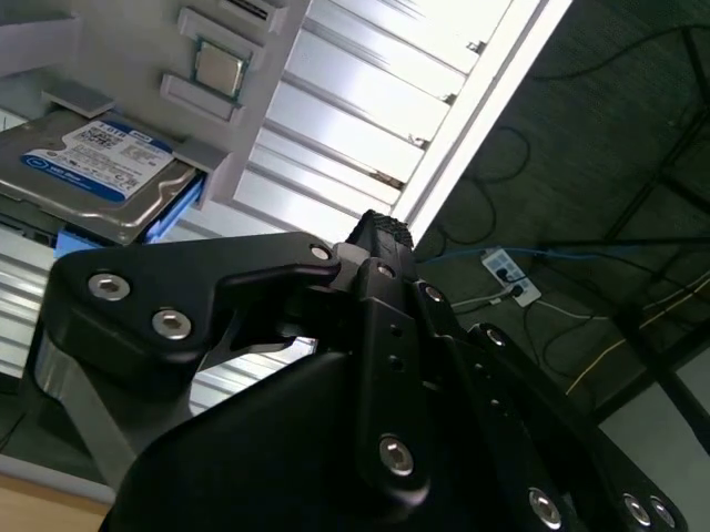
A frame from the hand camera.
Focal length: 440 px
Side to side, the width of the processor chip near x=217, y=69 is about 33 millimeters.
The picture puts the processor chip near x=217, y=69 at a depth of 314 millimeters.
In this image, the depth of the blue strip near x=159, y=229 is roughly 272 millimeters.
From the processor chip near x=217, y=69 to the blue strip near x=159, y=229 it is 128 millimeters.
